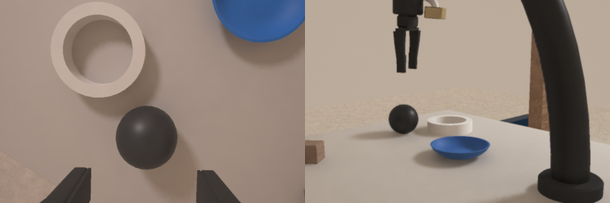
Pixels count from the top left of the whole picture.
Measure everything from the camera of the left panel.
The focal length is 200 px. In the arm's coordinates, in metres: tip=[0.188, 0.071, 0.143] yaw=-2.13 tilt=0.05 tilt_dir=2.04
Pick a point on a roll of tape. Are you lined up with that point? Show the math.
Roll of tape: at (68, 36)
Spot straight below the gripper: (147, 135)
Error right in the picture ≈ -0.091 m
Error up in the picture ≈ 0.093 m
Picture right, in the arm's axes = (cos(yaw), sin(yaw)) = (cos(-2.13), sin(-2.13)) = (-0.531, -0.848)
Picture up, in the arm's axes = (-sin(yaw), cos(yaw)) = (0.848, -0.531)
Move = error right × picture right + error up × picture up = -0.091 × (-0.531, -0.848) + 0.093 × (0.848, -0.531) = (0.127, 0.028) m
New position = tip + move = (0.188, 0.071) + (0.127, 0.028) = (0.315, 0.099) m
Length of the move = √(0.127² + 0.028²) = 0.130 m
Lined up (within 0.02 m)? 0.130 ≥ 0.02, so no
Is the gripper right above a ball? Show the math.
Ball: at (146, 137)
Spot straight below the gripper: (147, 135)
Error right in the picture ≈ 0.000 m
Error up in the picture ≈ -0.001 m
Picture right, in the arm's axes = (cos(yaw), sin(yaw)) = (cos(-2.13), sin(-2.13)) = (-0.531, -0.848)
Picture up, in the arm's axes = (-sin(yaw), cos(yaw)) = (0.848, -0.531)
Move = error right × picture right + error up × picture up = 0.000 × (-0.531, -0.848) + (-0.001) × (0.848, -0.531) = (-0.001, 0.001) m
New position = tip + move = (0.188, 0.071) + (-0.001, 0.001) = (0.187, 0.072) m
Length of the move = √((-0.001)² + 0.001²) = 0.001 m
Lined up (within 0.02 m)? 0.001 < 0.02, so yes
